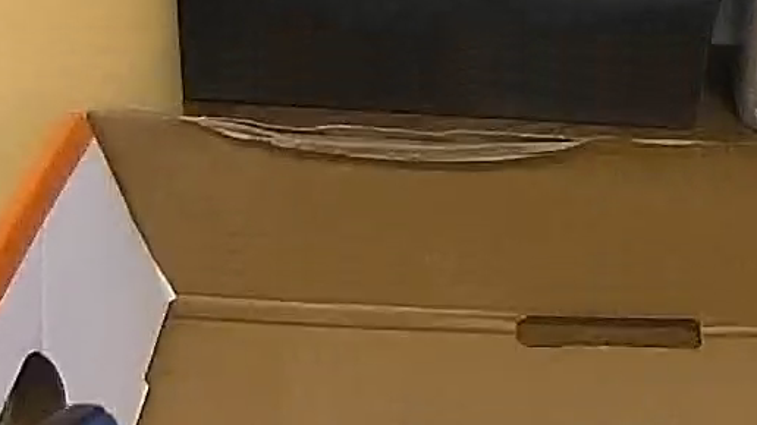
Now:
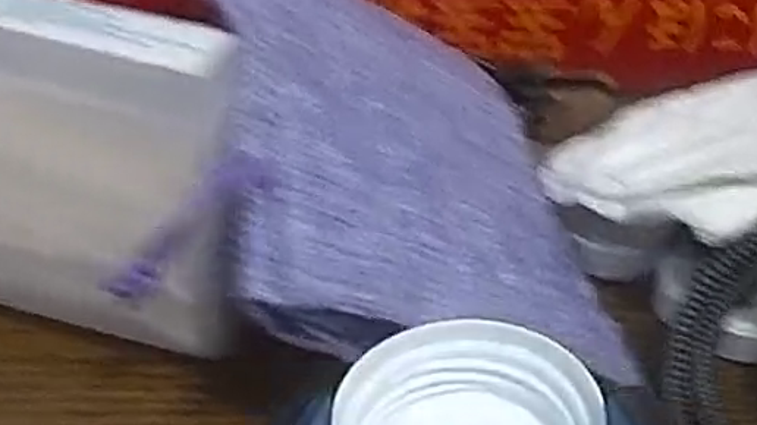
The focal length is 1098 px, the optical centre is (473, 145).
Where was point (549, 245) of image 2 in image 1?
out of view
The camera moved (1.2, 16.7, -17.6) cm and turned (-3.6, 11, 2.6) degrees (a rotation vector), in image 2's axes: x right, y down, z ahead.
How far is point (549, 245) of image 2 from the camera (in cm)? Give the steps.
In image 1: out of view, so can't triangulate
Depth by eye ≈ 24.1 cm
